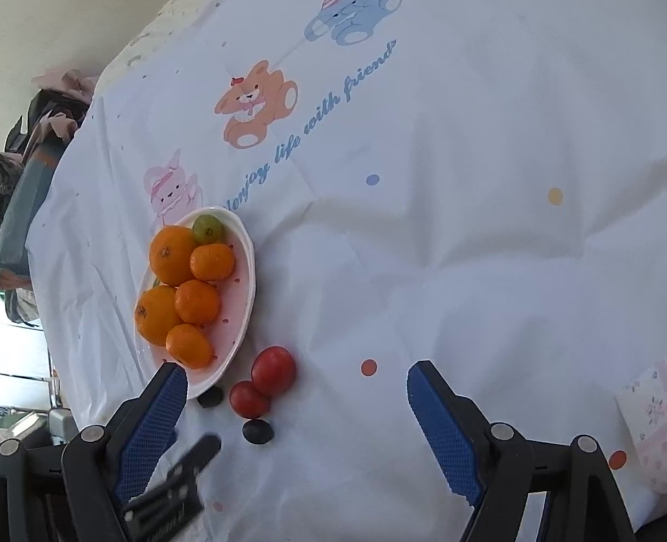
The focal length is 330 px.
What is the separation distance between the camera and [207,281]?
0.308 metres

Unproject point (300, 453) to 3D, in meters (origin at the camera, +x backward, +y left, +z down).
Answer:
(-0.211, 0.021, 0.132)

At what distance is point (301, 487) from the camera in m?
0.198

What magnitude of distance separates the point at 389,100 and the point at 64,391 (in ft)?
2.121

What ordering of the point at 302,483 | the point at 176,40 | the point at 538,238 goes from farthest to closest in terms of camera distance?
the point at 176,40
the point at 302,483
the point at 538,238

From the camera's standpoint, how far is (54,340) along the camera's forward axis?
1.381 feet

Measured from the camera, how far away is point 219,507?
226mm

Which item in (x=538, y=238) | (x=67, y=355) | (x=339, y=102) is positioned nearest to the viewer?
(x=538, y=238)

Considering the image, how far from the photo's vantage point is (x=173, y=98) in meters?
0.452

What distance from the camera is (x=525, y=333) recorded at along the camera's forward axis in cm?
15.7

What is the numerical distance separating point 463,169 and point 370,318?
11.8cm

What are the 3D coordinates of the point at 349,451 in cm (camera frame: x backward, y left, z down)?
(-19.0, -1.3, 11.6)

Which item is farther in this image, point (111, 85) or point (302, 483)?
point (111, 85)

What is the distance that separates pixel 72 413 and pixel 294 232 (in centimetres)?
50.6

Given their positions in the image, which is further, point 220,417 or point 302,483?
point 220,417

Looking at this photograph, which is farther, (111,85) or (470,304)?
(111,85)

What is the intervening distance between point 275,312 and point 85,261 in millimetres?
440

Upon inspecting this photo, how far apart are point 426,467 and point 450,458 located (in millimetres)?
99

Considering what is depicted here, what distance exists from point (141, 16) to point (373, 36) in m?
1.431

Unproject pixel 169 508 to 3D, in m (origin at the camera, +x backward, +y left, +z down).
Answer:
(-0.140, 0.093, 0.142)

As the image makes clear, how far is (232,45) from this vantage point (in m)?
0.405

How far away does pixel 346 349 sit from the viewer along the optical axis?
21.2cm

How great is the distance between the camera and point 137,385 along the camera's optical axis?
0.316 meters
